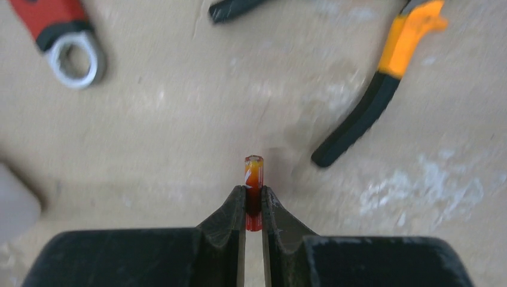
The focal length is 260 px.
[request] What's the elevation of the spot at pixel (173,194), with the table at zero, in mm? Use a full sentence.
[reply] Measured up from the table, the spot at pixel (173,194) is at 0 millimetres.
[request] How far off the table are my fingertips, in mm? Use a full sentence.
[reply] To bring its tips level with the table, the hand must descend 16 millimetres.
